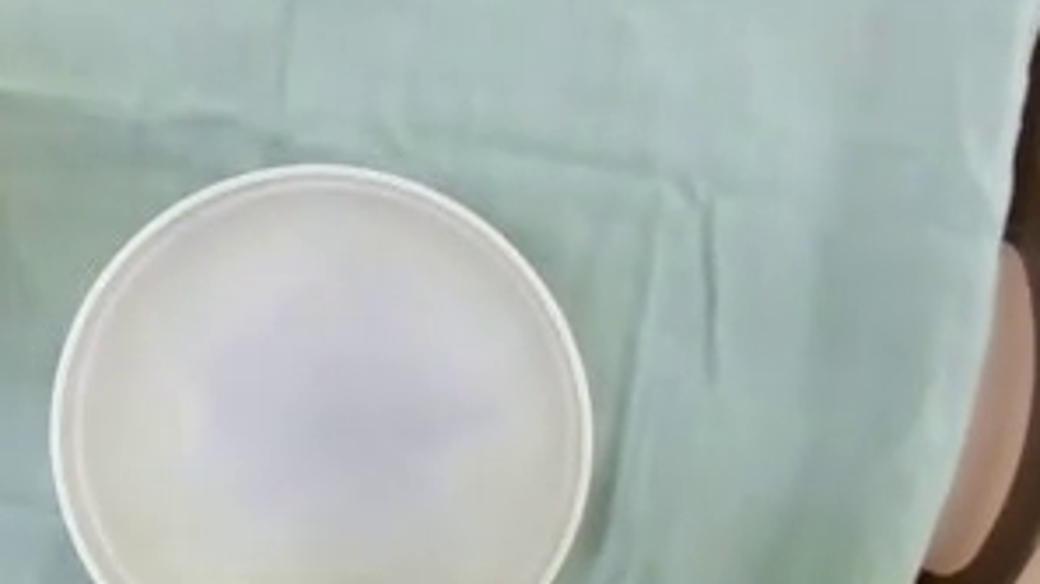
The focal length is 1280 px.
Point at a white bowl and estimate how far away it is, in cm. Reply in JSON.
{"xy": [323, 421], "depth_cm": 30.9}
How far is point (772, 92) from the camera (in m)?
0.291
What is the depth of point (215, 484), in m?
0.306
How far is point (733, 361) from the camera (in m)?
0.301
